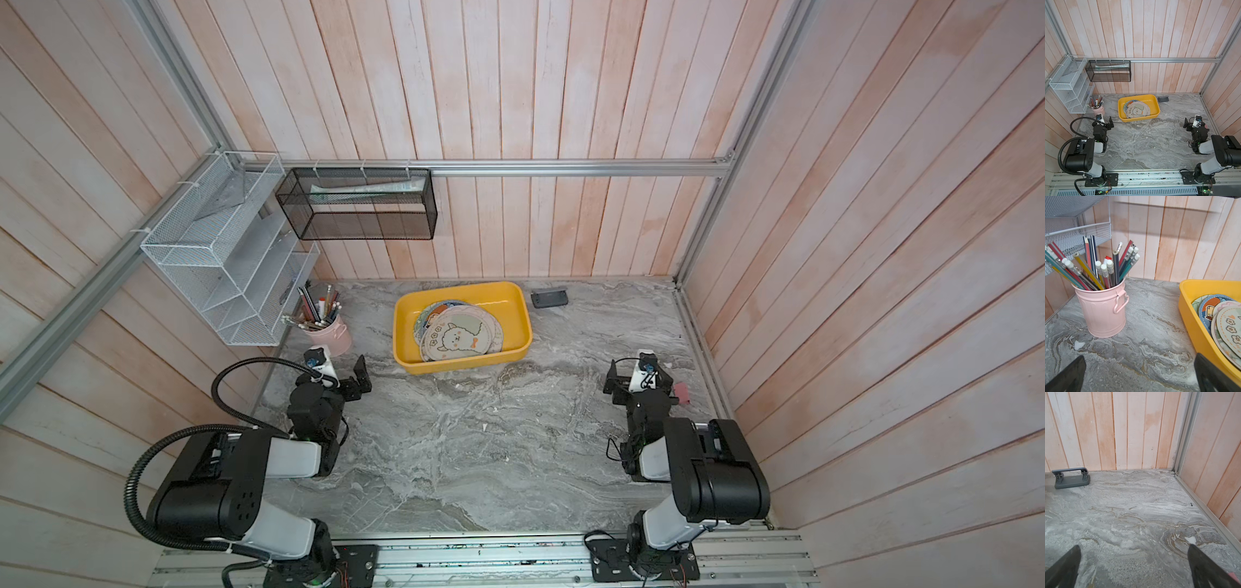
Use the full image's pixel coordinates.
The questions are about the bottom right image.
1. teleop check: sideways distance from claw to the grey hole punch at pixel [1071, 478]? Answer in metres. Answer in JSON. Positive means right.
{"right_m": -0.224}
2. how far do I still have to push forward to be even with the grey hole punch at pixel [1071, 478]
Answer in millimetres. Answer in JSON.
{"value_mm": 286}
